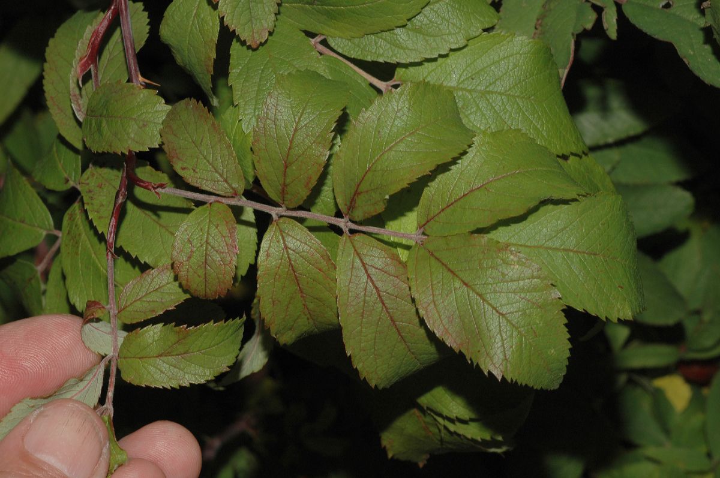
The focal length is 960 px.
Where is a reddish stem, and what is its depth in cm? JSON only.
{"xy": [111, 282], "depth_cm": 21.0}
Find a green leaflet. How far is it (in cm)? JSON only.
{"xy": [504, 89], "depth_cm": 21.1}
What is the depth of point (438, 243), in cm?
19.7
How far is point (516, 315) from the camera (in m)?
0.189
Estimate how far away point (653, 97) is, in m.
0.274
